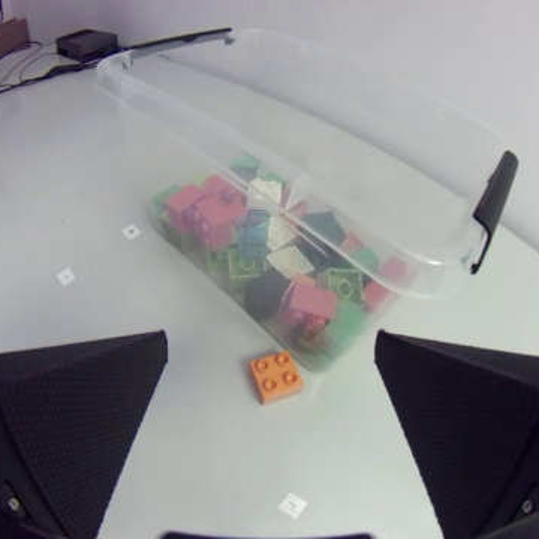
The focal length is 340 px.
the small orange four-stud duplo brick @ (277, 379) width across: 3.1 centimeters
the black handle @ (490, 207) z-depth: 12.9 centimeters
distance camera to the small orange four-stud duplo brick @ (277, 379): 23.3 centimeters
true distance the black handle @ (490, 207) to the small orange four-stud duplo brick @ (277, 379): 17.9 centimeters
